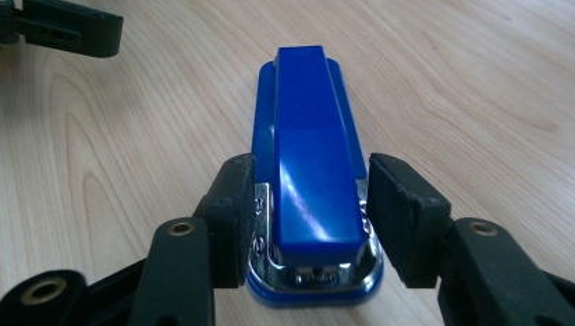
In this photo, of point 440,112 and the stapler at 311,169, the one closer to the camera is the stapler at 311,169.
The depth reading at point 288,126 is 10.2 cm.
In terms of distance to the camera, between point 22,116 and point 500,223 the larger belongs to point 22,116.
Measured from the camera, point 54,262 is 13.8 cm away.
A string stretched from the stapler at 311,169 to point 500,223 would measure 10.6 cm.
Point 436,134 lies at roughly 16.4 cm from the camera.
